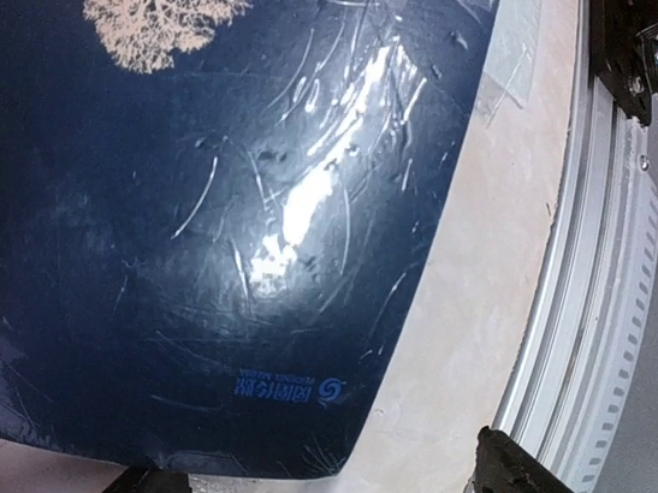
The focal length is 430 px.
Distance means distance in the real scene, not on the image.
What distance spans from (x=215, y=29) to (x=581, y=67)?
19.9 centimetres

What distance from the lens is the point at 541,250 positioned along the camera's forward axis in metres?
0.160

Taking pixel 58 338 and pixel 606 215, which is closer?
pixel 58 338

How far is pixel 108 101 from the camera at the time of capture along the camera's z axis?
6.0 centimetres

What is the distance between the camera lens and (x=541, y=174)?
160 mm

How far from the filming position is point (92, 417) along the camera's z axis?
0.209 ft

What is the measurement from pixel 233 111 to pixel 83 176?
2.7 centimetres

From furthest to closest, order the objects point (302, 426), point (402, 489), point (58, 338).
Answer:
point (402, 489) → point (302, 426) → point (58, 338)

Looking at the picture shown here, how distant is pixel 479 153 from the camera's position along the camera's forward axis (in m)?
0.142

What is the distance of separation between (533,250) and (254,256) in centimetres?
12.7

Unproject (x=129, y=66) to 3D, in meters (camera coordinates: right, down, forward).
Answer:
(-0.033, -0.030, 0.060)

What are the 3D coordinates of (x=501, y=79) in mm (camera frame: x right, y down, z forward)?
(59, -57, 129)

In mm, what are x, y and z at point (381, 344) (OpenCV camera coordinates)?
(11, 20, 87)

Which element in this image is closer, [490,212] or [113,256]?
[113,256]

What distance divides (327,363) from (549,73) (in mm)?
166

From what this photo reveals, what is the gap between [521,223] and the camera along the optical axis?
0.153 meters

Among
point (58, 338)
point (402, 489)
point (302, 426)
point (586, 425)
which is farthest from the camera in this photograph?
point (586, 425)

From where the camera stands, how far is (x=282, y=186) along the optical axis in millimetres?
73

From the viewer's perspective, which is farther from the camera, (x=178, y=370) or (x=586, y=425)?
(x=586, y=425)

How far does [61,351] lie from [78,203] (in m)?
0.025

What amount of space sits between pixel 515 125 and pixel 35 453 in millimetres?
190

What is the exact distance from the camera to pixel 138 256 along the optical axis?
0.213 ft

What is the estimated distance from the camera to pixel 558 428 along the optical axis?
17.3 centimetres
